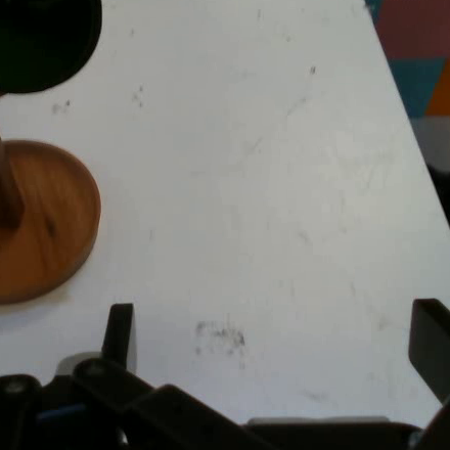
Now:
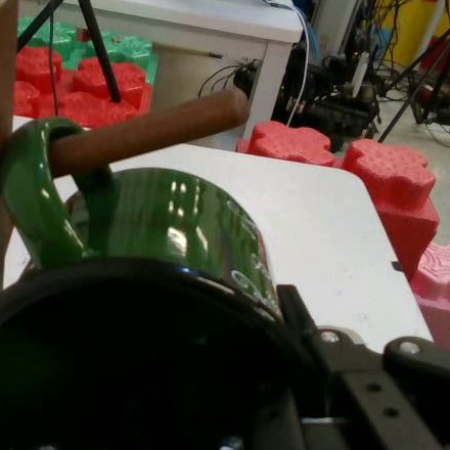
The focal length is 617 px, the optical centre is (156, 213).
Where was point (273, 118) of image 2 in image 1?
out of view
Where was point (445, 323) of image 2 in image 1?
[429, 3]
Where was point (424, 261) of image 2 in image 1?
out of view
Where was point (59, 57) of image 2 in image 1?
out of view
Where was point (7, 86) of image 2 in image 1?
out of view
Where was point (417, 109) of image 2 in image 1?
out of view
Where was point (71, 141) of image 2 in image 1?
out of view
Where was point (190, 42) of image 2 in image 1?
out of view
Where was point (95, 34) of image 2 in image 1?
out of view
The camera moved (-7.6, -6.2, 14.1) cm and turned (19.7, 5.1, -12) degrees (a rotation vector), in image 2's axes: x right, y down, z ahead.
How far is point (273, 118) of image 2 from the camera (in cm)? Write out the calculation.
In image 1: out of view, so can't triangulate
Estimated depth ≈ 211.3 cm
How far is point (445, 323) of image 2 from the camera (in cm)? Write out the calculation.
In image 1: (429, 3)
Lens distortion: small
Corrected for the turn = (429, 3) rotated by (-19.7, -5.1, 12) degrees = (370, 275)
Shift in x = 370 - 445 = -75 px
Pixels from centre = 370 - 156 = 214 px
Depth = (focal length × move right - pixels from centre × move ahead) / shift = (617 × (-7.6) - 214 × 14.1) / (-75) = (-4689.2 - 3017.4) / (-75) = -7706.6 / (-75) = 102.8 cm
